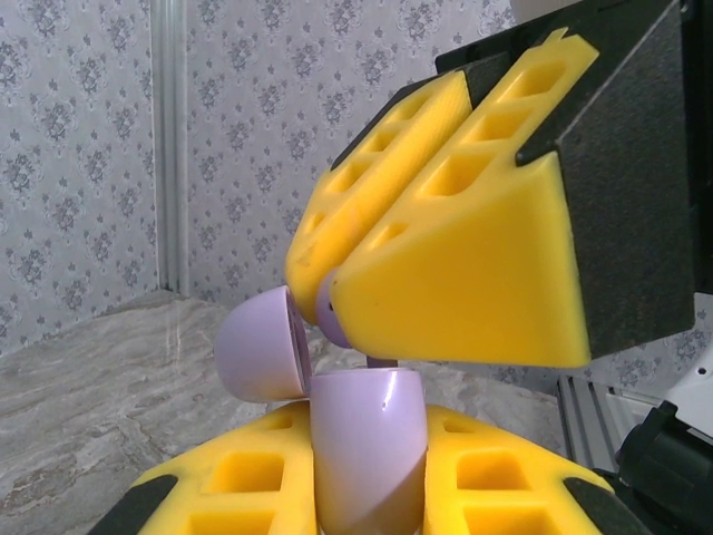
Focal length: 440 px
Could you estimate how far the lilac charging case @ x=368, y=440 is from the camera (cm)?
6.6 centimetres.
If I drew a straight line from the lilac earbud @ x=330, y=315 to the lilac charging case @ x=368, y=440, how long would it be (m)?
0.020 metres.
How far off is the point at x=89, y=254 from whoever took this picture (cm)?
69.8 centimetres.
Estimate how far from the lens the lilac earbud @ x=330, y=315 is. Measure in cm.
7.3 centimetres.
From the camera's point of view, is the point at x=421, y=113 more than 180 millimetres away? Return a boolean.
False
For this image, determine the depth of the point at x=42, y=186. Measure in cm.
59.9 centimetres.
